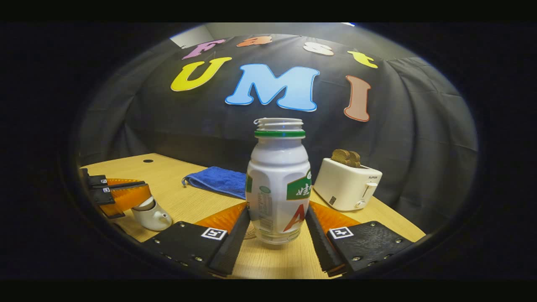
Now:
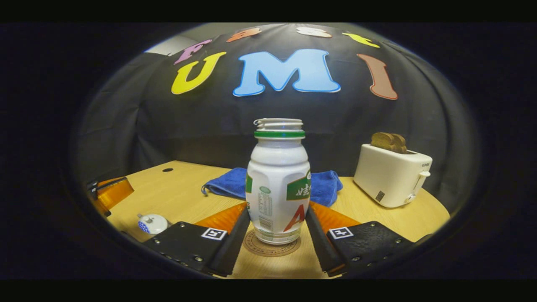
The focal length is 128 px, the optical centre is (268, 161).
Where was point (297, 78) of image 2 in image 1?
[282, 95]
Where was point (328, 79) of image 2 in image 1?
[308, 99]
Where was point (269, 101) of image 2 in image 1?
[254, 113]
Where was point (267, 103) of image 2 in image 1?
[251, 114]
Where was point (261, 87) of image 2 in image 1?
[250, 99]
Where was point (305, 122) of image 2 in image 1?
hidden
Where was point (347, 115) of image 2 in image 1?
[317, 132]
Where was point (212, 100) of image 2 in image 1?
[204, 103]
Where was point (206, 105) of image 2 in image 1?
[197, 105]
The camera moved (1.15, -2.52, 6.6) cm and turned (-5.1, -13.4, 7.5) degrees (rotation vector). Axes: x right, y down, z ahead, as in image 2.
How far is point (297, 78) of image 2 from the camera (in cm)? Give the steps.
Match in image 1: (282, 95)
Lens distortion: too large to triangulate
Depth ≈ 31.5 cm
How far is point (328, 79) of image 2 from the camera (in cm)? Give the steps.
Match in image 1: (308, 99)
Lens distortion: too large to triangulate
Depth ≈ 28.1 cm
